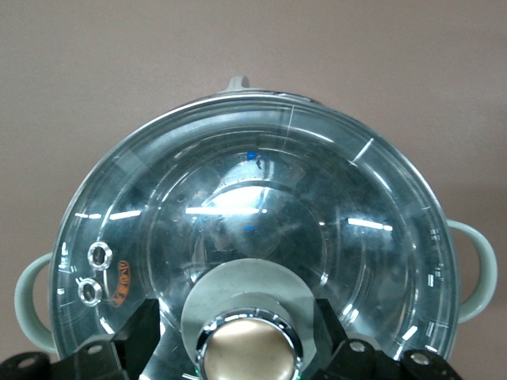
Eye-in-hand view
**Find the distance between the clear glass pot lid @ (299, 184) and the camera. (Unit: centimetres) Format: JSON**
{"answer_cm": 18.2}

